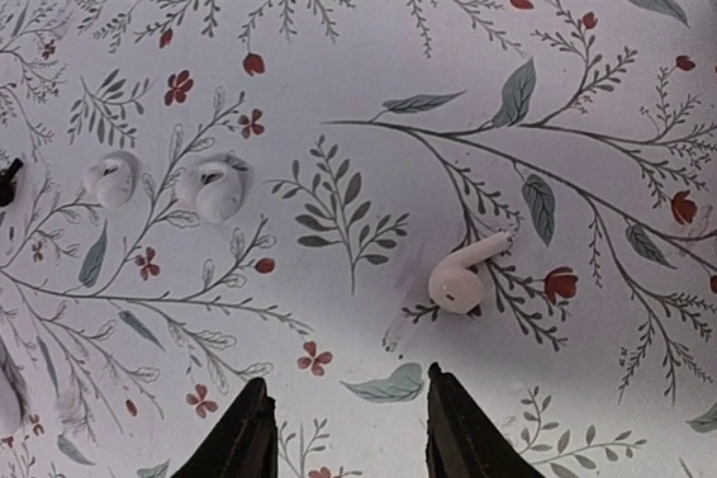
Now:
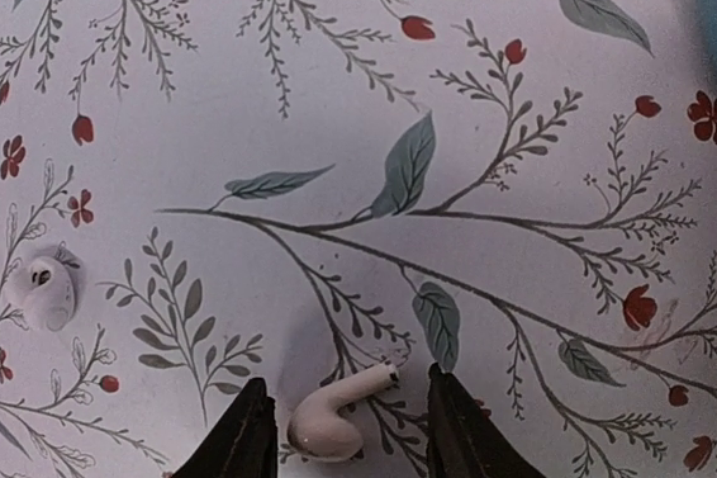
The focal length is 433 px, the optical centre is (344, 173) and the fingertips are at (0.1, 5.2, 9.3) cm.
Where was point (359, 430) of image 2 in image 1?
[482, 284]
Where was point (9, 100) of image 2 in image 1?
[173, 44]
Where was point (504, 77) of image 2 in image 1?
[582, 37]
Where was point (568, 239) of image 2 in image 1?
[629, 150]
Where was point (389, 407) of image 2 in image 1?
[503, 271]
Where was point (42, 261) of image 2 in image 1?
[214, 164]
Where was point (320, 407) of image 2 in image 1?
[453, 264]
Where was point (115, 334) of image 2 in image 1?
[278, 221]
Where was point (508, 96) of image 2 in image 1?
[585, 50]
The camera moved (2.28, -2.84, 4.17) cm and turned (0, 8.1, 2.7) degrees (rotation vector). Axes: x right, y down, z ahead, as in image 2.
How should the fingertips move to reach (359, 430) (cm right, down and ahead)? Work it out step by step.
Match in image 1: (482, 284)
Lens distortion: too large to triangulate
Depth ≈ 9.7 cm
Right of the camera ≈ 0.4 cm
Down from the camera ≈ 6.5 cm
Offset = (right, down, depth) - fingertips = (0.4, 6.5, 9.7) - (0.1, 5.2, 9.3) = (0.3, 1.3, 0.4) cm
If I closed now, would that point be between the fingertips? maybe
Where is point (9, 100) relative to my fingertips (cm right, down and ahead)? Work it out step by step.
Match in image 1: (173, 44)
Lens distortion: too large to triangulate
Depth ≈ 13.5 cm
Right of the camera ≈ -13.4 cm
Down from the camera ≈ -2.9 cm
Offset = (right, down, depth) - fingertips = (-13.4, -2.9, 13.5) - (0.1, 5.2, 9.3) = (-13.5, -8.1, 4.2) cm
If I closed now, would that point be between the fingertips? no
